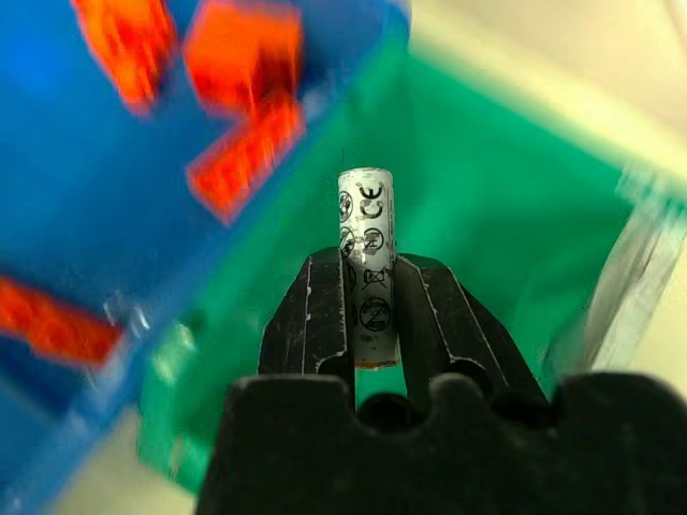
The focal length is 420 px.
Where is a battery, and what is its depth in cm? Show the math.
Position in the image: (366, 188)
Endpoints: (365, 167), (371, 368)
Size in the image = sqrt((371 - 365)**2 + (368 - 167)**2) = 201 px
True size ~ 4.7 cm
Distance from the camera = focal length * true size / size in the image = 420 * 4.7 / 201 = 9.8 cm
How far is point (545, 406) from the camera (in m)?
0.063
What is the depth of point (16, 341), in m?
0.179
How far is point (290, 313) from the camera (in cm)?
7.0
